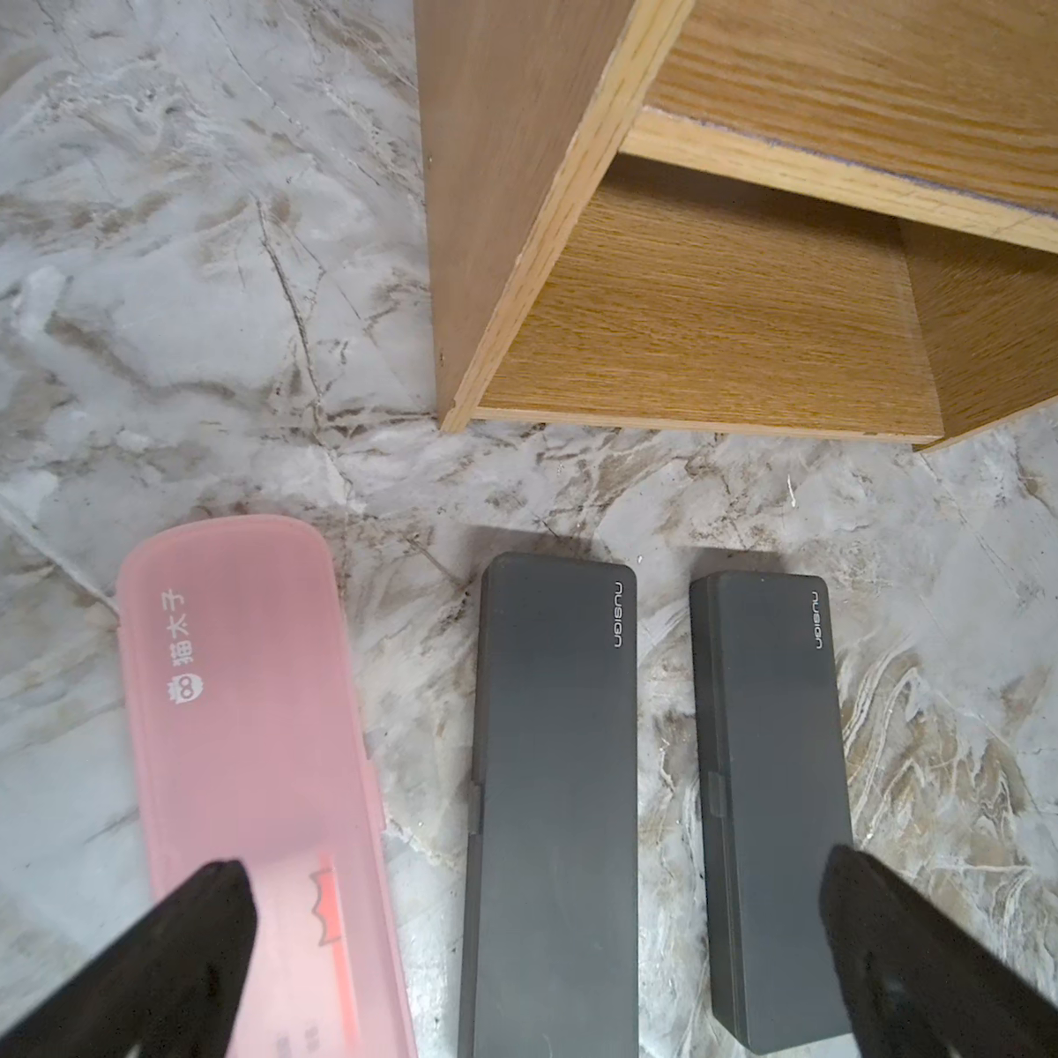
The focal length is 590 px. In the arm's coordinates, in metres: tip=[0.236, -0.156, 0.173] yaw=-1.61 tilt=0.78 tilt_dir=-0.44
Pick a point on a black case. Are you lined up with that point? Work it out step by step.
Black case: pixel (769, 718)
Where the gripper would land if lowered straight down: (395, 775)
Error right in the image: about 0.166 m
Error up in the image: about 0.020 m
Image right, in the arm's axes = (cos(yaw), sin(yaw)) = (cos(-1.61), sin(-1.61)) = (-0.039, -0.999)
Image up, in the arm's axes = (-sin(yaw), cos(yaw)) = (0.999, -0.039)
Move = error right * image right + error up * image up = 0.166 * (-0.039, -0.999) + 0.020 * (0.999, -0.039) = (0.014, -0.167) m
New position = tip + move = (0.236, -0.156) + (0.014, -0.167) = (0.250, -0.323) m
Length of the move = sqrt(0.014^2 + (-0.167)^2) = 0.168 m
Lined up (within 0.02 m)? 0.168 >= 0.02, so no
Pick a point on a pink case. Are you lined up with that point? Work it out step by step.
Pink case: pixel (257, 784)
Where the gripper would land if lowered straight down: (395, 775)
Error right in the image: about -0.051 m
Error up in the image: about 0.001 m
Image right, in the arm's axes = (cos(yaw), sin(yaw)) = (cos(-1.61), sin(-1.61)) = (-0.039, -0.999)
Image up, in the arm's axes = (-sin(yaw), cos(yaw)) = (0.999, -0.039)
Move = error right * image right + error up * image up = -0.051 * (-0.039, -0.999) + 0.001 * (0.999, -0.039) = (0.003, 0.051) m
New position = tip + move = (0.236, -0.156) + (0.003, 0.051) = (0.239, -0.105) m
Length of the move = sqrt(0.003^2 + 0.051^2) = 0.051 m
Lined up (within 0.02 m)? 0.051 >= 0.02, so no
